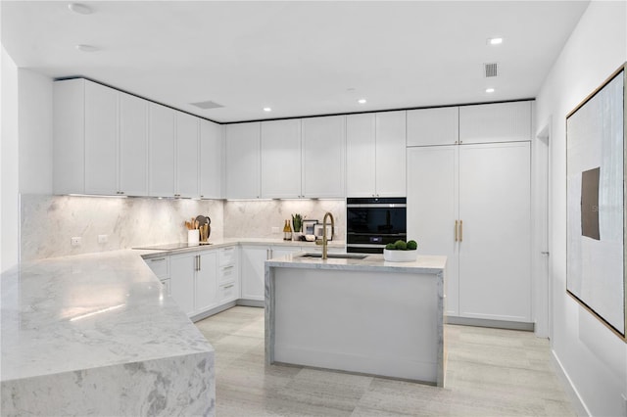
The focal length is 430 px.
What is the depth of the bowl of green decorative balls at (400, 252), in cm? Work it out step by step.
Endpoints: (383, 251), (416, 251)
Physical span ≈ 27.1 cm
Span in the image = 416 − 383 = 33 px
Distance from the camera = focal length × physical span / span in the image = 430 × 27.1 / 33 = 353.1 cm
